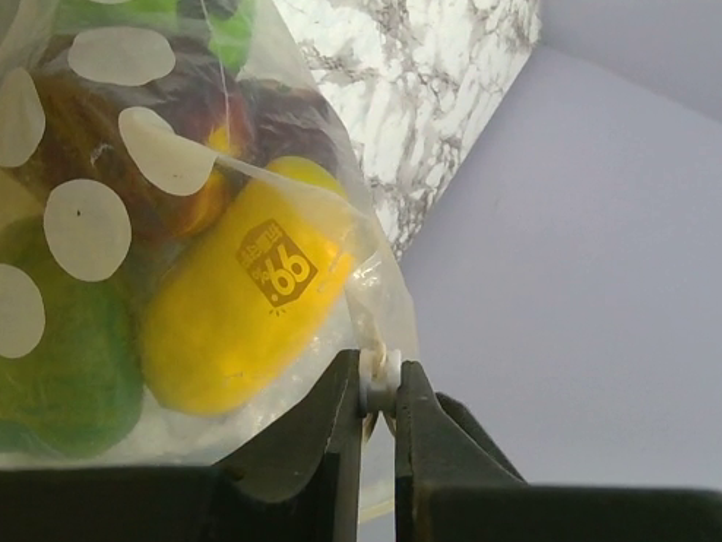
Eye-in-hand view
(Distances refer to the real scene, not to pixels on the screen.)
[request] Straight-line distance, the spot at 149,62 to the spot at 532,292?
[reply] Looks like 730 mm.
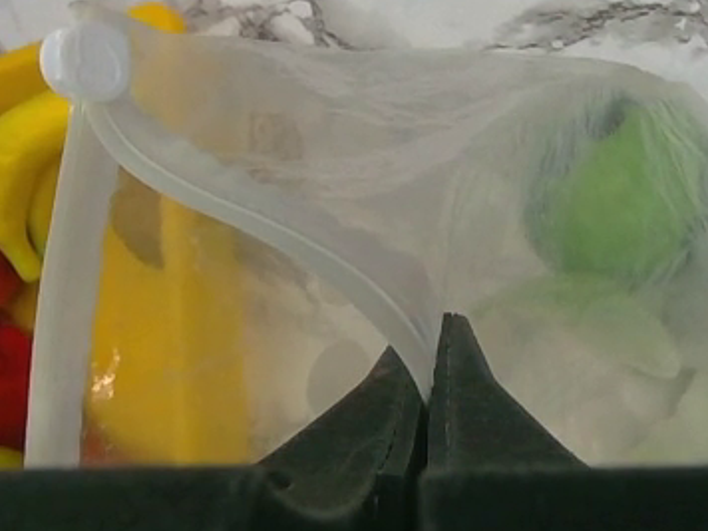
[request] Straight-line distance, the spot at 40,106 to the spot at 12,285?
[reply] Looks like 129 mm.
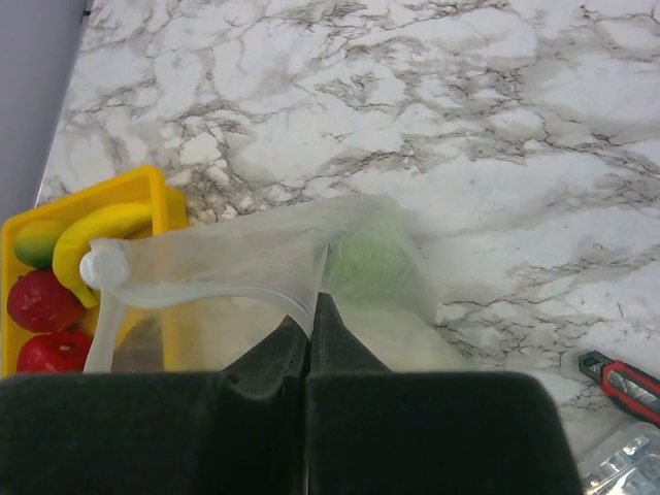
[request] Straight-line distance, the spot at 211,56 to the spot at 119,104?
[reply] Looks like 153 mm.
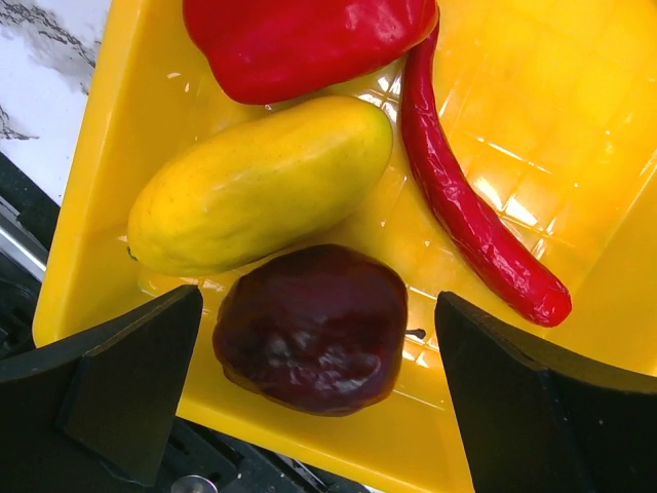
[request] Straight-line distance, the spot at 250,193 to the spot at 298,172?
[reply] Looks like 18 mm.
